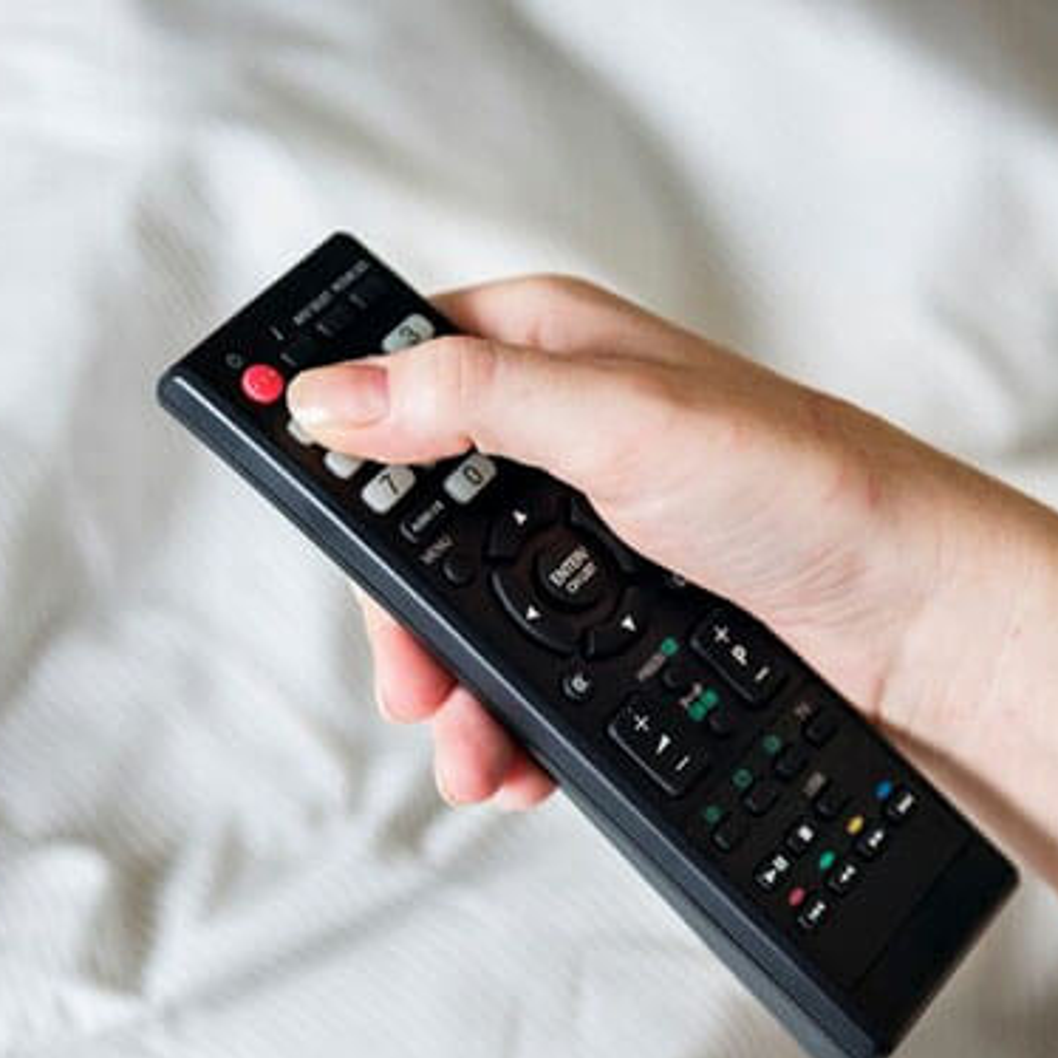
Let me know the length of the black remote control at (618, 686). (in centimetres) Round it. 18 centimetres
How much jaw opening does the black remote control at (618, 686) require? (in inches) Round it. 2 inches
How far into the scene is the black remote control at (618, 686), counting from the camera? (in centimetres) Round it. 53 centimetres
